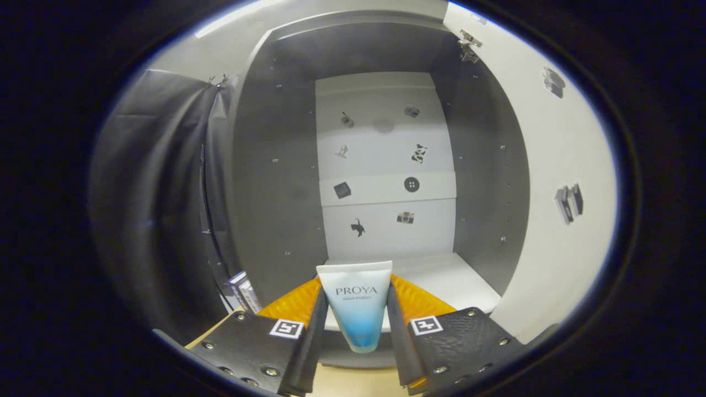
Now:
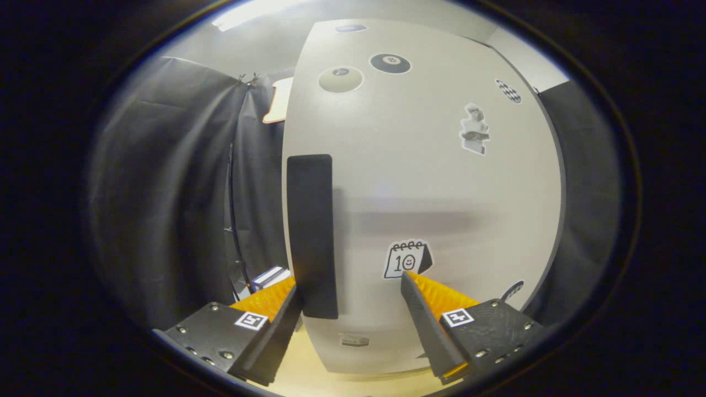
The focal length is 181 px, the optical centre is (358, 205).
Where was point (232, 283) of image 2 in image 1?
[218, 285]
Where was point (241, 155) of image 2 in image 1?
[212, 157]
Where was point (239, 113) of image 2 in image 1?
[209, 115]
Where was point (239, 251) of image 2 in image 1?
[219, 252]
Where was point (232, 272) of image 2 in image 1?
[216, 274]
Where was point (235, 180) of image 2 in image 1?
[208, 181]
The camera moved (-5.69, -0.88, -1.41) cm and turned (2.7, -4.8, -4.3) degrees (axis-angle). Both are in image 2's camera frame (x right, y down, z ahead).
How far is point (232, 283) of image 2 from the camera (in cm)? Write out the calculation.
In image 1: (218, 285)
Lens distortion: too large to triangulate
Estimated depth ≈ 69.7 cm
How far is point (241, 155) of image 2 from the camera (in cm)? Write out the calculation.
In image 1: (212, 157)
Lens distortion: too large to triangulate
Estimated depth ≈ 67.5 cm
